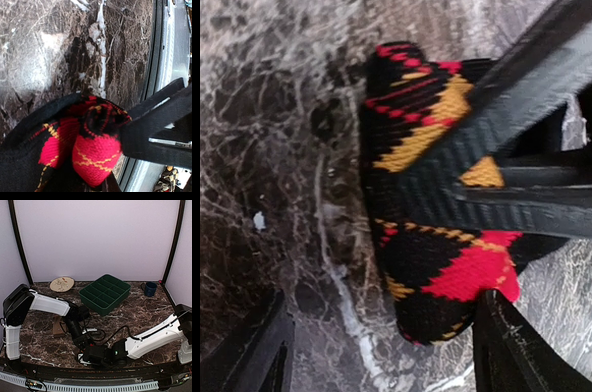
**How much left-right adjustment before the fingers are lined up with the sock at 441,257 in mm? A rough figure will do. Number only. Use signs: + is right.**
+16

**How far ahead of your fingertips is the sock at 441,257, counting only the way the gripper faces in mm? A rough figure will do. Number only.**
7

**you need to point at the sock at 441,257 - up or down in your camera picture?**
up

